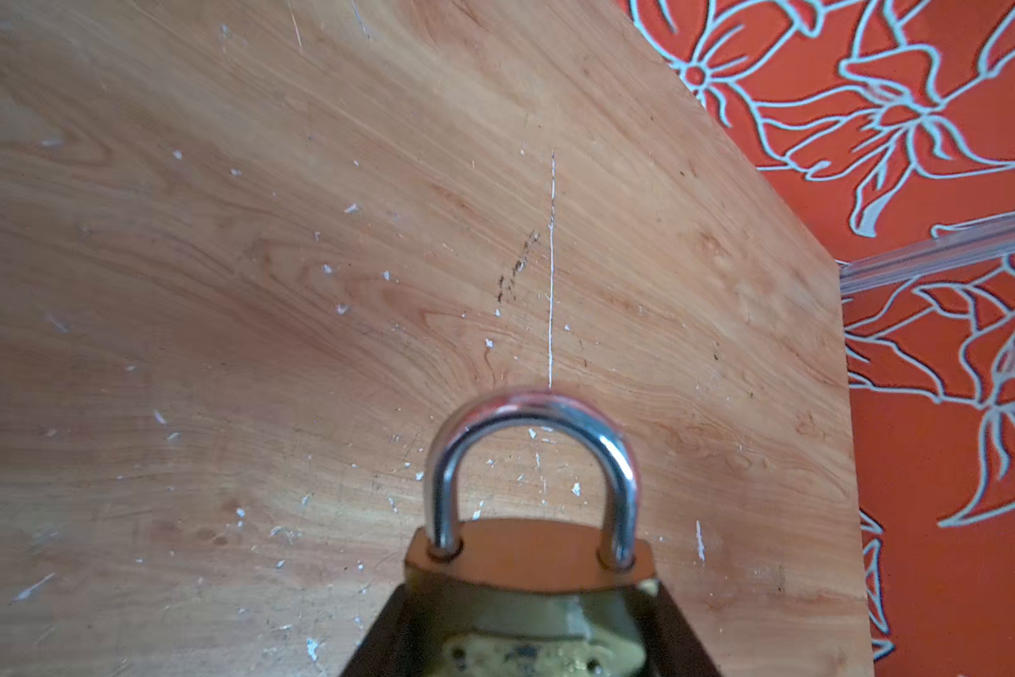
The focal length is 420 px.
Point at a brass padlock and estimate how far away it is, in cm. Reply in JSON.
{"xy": [528, 593], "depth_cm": 7.1}
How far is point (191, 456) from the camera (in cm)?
15.2
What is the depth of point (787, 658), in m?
0.384
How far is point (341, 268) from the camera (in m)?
0.195
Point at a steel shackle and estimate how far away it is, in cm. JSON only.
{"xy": [503, 410], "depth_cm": 7.0}
